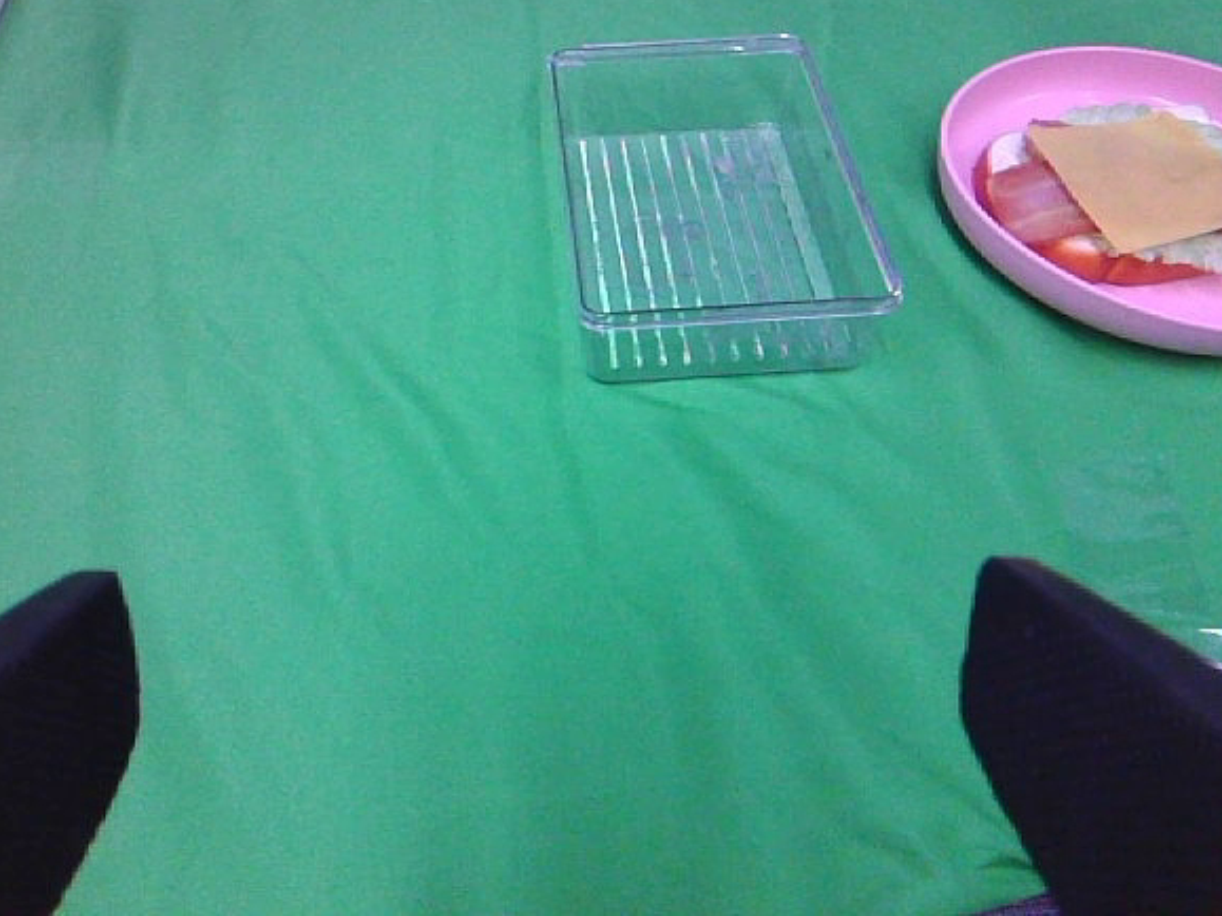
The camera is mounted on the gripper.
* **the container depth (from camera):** 51.1 cm
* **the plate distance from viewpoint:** 44.7 cm
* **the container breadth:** 14.0 cm
